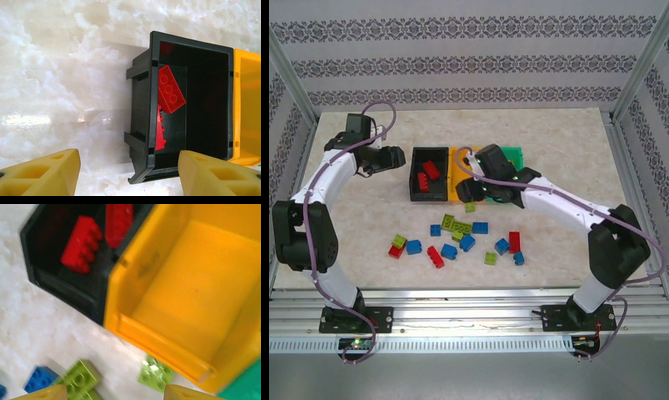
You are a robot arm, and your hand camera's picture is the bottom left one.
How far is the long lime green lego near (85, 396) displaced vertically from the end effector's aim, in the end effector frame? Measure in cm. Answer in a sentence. From the hand camera's perspective, the long lime green lego near (85, 396) is offset from the gripper centerline by 9.5cm down.
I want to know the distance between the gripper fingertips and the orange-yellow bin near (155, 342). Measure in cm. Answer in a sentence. From the fingertips, the distance to the orange-yellow bin near (155, 342) comes to 10.0cm.
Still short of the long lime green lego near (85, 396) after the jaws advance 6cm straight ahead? yep
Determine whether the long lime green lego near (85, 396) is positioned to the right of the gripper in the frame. nope
